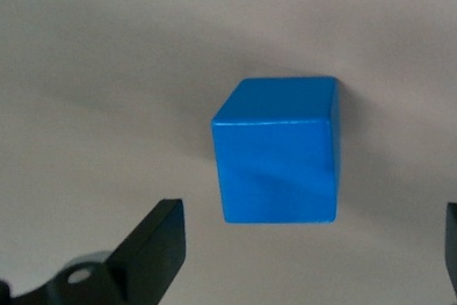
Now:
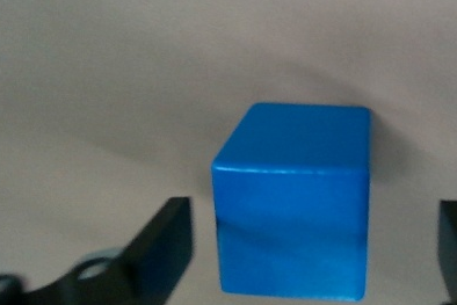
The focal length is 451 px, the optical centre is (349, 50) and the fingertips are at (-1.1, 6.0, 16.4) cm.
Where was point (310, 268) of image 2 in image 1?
[291, 197]
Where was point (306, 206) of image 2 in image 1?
[286, 150]
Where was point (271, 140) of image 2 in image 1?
[257, 103]
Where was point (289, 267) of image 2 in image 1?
[276, 198]
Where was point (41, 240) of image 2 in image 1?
[70, 200]
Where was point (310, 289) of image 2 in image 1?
[293, 214]
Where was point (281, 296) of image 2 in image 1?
[271, 222]
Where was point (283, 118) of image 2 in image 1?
[266, 88]
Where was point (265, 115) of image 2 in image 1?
[252, 86]
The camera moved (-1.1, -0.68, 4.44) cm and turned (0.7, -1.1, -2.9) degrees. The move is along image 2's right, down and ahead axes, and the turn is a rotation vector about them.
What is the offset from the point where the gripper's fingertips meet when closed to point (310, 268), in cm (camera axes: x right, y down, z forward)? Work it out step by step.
In image 1: (291, 197)
Lens distortion: small
With the camera's turn undone = (291, 197) rotated by (-0.7, 1.1, 2.9) degrees = (292, 200)
Parallax in y = 200 - 268 = -68 px
Pixels from centre = 200 - 50 = 150 px
Depth = (focal length * move down - pixels from centre * move ahead) / parallax = (451 * (-0.68) - 150 * 4.44) / (-68) = (-306.68 - 666) / (-68) = -972.68 / (-68) = 14.3 cm
Right of the camera = (x - centre x) * depth / focal length = (310 - 349) * 14.3 / 451 = -1.2 cm
Down from the camera = (y - centre y) * depth / focal length = (268 - 50) * 14.3 / 451 = 6.9 cm
From the fingertips = (right, down, depth) - fingertips = (-1.2, 6.9, 14.3) - (-1.1, 6.0, 16.4) = (-0.1, 0.9, -2.1) cm
Would closing now pinch that exact spot? yes
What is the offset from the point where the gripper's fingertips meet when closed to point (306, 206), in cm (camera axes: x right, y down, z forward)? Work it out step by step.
In image 1: (286, 150)
Lens distortion: small
With the camera's turn undone = (286, 150) rotated by (-0.7, 1.1, 2.9) degrees = (290, 152)
Parallax in y = 152 - 206 = -54 px
Pixels from centre = 152 - 50 = 102 px
Depth = (focal length * move down - pixels from centre * move ahead) / parallax = (451 * (-0.68) - 102 * 4.44) / (-54) = (-306.68 - 452.88) / (-54) = -759.56 / (-54) = 14.1 cm
Right of the camera = (x - centre x) * depth / focal length = (306 - 349) * 14.1 / 451 = -1.3 cm
Down from the camera = (y - centre y) * depth / focal length = (206 - 50) * 14.1 / 451 = 4.9 cm
From the fingertips = (right, down, depth) - fingertips = (-1.3, 4.9, 14.1) - (-1.1, 6.0, 16.4) = (-0.2, -1.1, -2.3) cm
Would closing now pinch that exact spot? maybe
